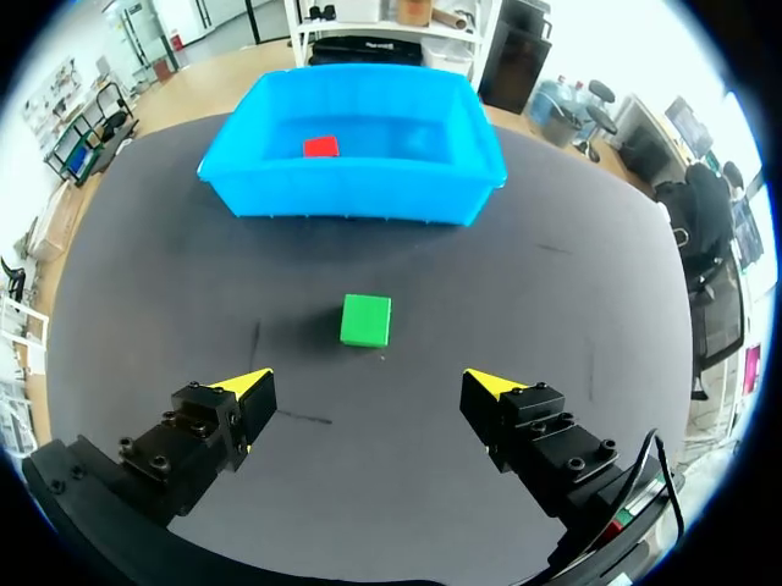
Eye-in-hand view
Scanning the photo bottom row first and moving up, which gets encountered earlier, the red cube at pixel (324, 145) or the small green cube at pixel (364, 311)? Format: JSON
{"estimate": "the small green cube"}
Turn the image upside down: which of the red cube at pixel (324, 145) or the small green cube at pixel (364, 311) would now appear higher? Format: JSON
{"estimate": "the small green cube"}
